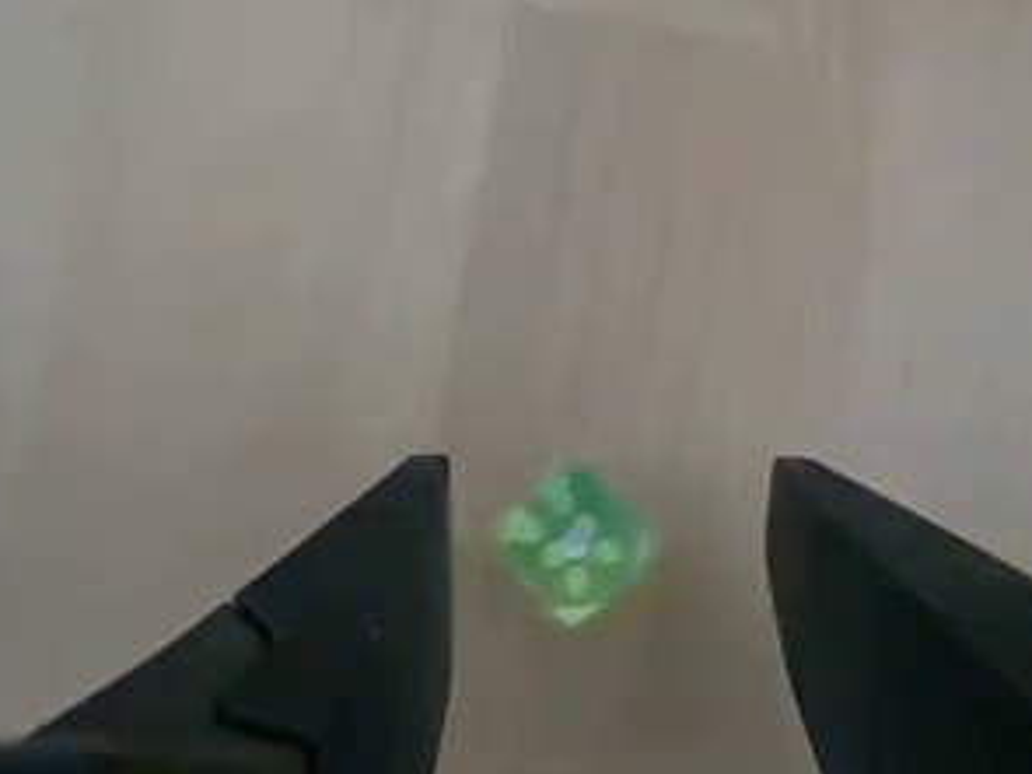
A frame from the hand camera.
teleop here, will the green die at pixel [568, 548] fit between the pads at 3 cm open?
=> Yes.
